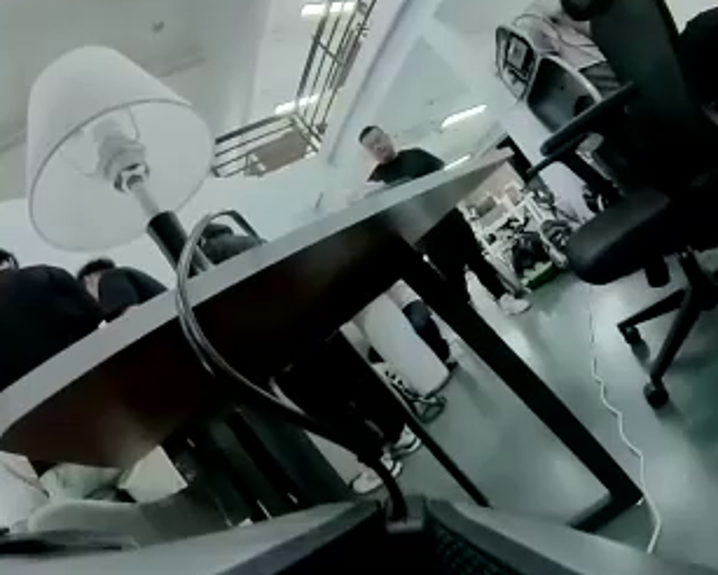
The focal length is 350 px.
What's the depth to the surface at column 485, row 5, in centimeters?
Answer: 283.3 cm
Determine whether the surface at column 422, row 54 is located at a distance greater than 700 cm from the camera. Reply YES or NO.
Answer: NO
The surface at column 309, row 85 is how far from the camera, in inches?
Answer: 179.3 in
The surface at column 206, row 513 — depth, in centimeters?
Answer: 55.9 cm
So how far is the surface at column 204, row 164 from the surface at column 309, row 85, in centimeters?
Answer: 487.8 cm
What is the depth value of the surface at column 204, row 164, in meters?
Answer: 0.436 m
